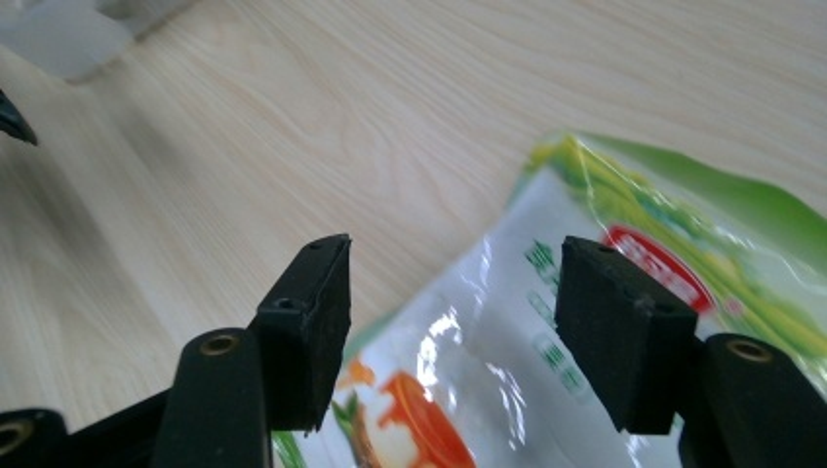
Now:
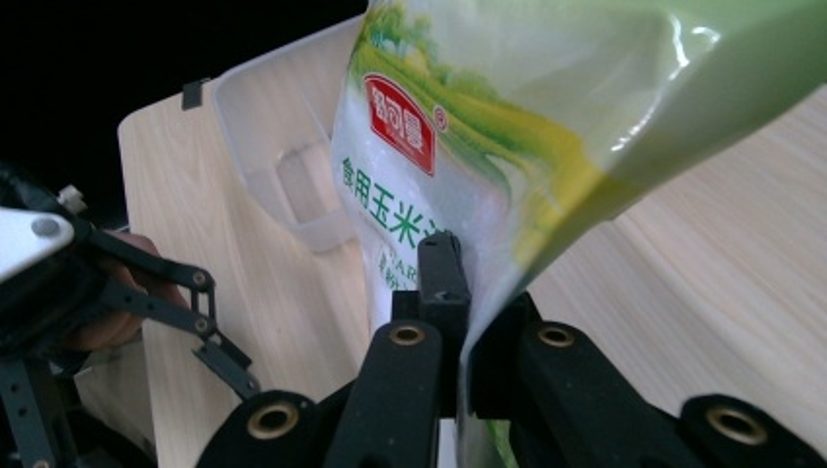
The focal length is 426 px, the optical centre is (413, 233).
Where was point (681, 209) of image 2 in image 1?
out of view
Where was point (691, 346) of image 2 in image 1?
[460, 40]
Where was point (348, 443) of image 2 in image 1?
on the gripper
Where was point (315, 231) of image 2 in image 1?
[37, 37]
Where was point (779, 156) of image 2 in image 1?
out of view
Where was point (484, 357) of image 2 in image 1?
moved
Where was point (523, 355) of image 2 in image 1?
on the gripper
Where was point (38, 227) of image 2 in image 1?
out of view
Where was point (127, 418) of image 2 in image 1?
out of view
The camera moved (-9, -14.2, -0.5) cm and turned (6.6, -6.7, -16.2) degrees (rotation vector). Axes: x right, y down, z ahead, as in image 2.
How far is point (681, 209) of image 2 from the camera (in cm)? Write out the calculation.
In image 1: out of view, so can't triangulate
Estimated depth ≈ 32.0 cm
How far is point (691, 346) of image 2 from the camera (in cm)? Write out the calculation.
In image 1: (460, 40)
Lens distortion: small
With the camera's turn undone = (460, 40) rotated by (-6.6, 6.7, 16.2) degrees = (553, 119)
Parallax in y = 119 − 346 = -227 px
Pixels from centre = 119 − 233 = -114 px
Depth = (focal length × move down − pixels from centre × move ahead) ÷ parallax = (426 × (-14.2) − (-114) × (-0.5)) ÷ (-227) = (-6049.2 − 57) ÷ (-227) = -6106.2 ÷ (-227) = 26.9 cm
